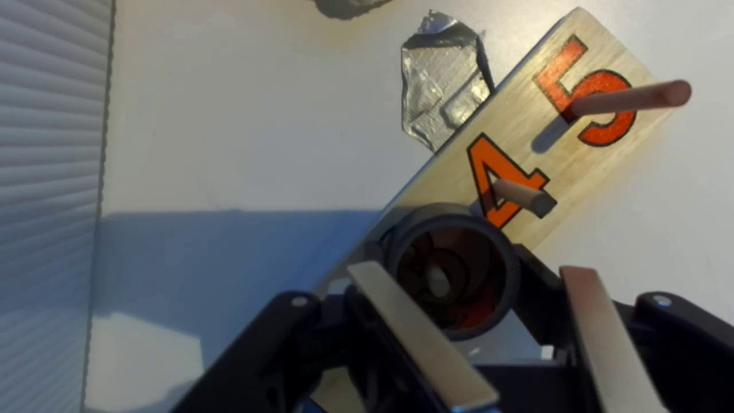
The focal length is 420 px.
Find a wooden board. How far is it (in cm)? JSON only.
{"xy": [580, 63], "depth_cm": 16.0}
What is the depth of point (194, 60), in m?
0.17
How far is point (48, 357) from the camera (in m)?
0.17
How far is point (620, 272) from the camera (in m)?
0.18
